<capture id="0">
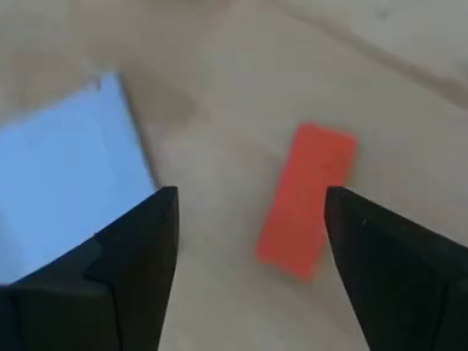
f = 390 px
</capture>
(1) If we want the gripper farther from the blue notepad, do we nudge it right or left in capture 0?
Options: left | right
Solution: right
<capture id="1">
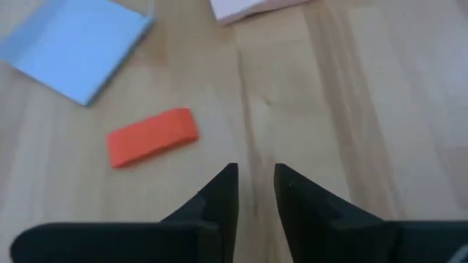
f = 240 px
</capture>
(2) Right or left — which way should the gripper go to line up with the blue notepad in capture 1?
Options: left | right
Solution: left
